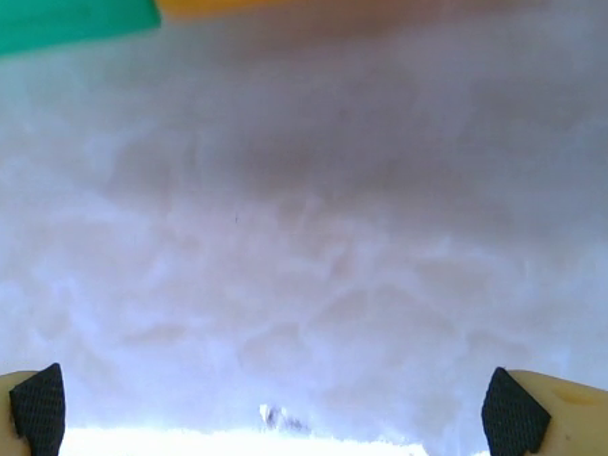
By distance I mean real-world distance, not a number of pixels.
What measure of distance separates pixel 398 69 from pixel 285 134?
0.040 m

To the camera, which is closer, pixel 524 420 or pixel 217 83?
pixel 524 420

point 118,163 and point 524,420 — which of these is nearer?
point 524,420

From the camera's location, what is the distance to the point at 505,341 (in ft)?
0.549

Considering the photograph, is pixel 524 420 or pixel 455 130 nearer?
pixel 524 420

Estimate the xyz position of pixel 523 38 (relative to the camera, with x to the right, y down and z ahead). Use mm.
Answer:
(65, -56, 158)

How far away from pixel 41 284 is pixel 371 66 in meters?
0.130

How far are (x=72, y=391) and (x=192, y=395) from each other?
0.042 m

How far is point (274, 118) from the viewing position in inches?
6.49

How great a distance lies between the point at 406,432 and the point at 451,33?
0.405 feet

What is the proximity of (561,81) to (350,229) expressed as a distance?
7.6 centimetres

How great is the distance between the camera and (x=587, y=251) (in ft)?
0.536

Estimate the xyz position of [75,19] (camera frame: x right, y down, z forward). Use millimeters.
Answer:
(-58, -53, 129)

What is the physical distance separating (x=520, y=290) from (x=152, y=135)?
0.406 ft

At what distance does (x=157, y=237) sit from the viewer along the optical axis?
17.1 cm

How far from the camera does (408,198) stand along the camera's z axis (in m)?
0.165

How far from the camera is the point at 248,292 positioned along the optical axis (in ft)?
0.560

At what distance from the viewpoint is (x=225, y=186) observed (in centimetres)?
16.8

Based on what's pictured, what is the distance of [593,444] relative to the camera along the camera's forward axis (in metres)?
0.068

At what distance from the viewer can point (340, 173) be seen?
16.5cm

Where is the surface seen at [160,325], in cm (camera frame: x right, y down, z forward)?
(-4.7, 3.2, 17.4)
